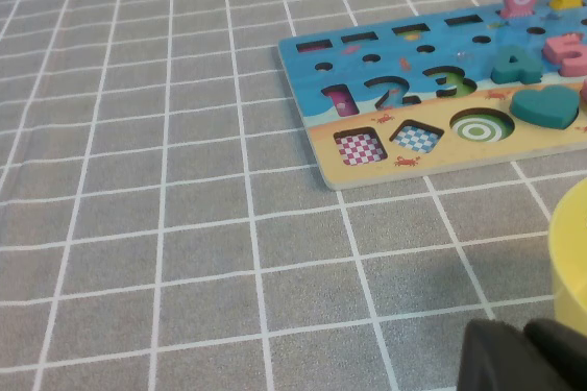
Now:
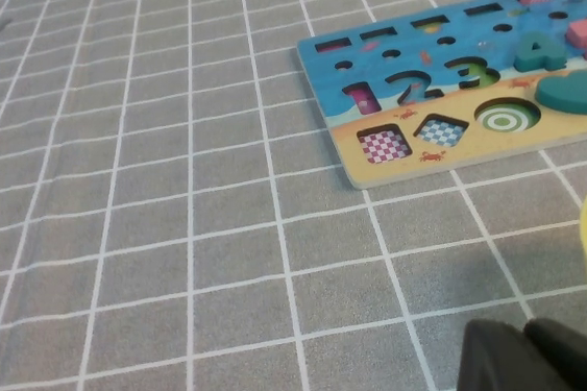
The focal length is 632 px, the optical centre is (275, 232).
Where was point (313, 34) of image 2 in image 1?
[295, 34]
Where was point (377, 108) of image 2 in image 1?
[355, 111]
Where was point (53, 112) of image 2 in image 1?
[26, 95]
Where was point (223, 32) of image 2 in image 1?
[205, 26]
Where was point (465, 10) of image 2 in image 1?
[446, 20]
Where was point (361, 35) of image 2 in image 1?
[342, 38]
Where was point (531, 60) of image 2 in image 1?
[507, 73]
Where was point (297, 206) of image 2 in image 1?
[271, 204]
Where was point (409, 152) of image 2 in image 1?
[384, 156]
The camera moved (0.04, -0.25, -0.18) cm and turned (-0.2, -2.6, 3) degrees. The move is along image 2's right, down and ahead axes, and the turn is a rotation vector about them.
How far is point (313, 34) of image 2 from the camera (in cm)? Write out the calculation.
Match in image 1: (295, 34)
Lens distortion: small
Corrected for the turn = (295, 34) rotated by (0.2, 2.6, -3) degrees = (313, 30)
Disparity in y = 30 - 34 = -4 px, too small to triangulate
Depth ≈ 47.2 cm
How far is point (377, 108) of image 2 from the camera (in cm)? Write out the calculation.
Match in image 1: (355, 111)
Lens distortion: small
Corrected for the turn = (355, 111) rotated by (0.2, 2.6, -3) degrees = (378, 103)
Disparity in y = 103 - 108 = -5 px, too small to triangulate
Depth ≈ 38.4 cm
